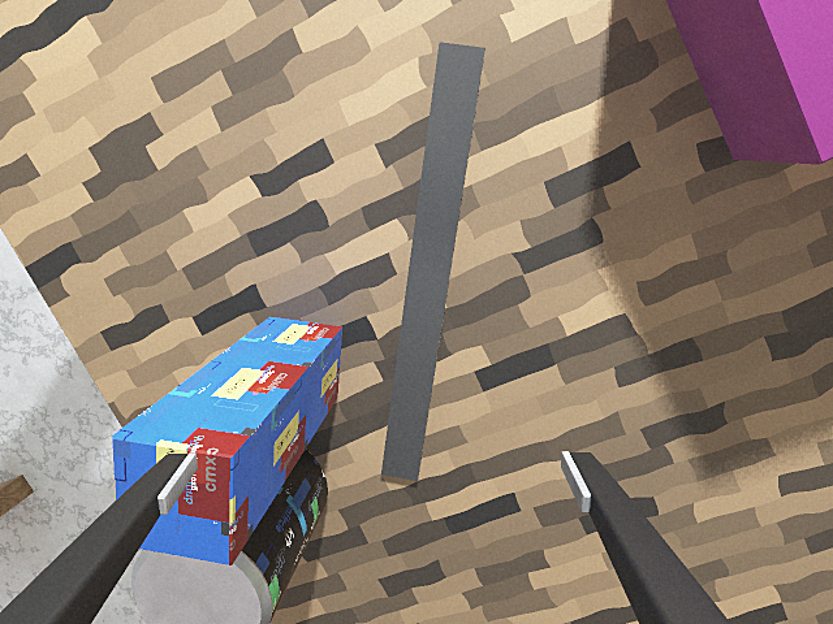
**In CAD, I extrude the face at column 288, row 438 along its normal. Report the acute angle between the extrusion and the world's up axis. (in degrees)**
90

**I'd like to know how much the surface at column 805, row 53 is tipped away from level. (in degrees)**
0

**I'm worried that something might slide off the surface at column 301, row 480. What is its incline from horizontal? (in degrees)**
90

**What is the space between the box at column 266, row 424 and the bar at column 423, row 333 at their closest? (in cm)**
3

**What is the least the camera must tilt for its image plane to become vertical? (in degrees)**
73

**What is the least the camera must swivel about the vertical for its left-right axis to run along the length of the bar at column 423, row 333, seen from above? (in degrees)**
82

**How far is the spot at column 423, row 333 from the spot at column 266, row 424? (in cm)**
13

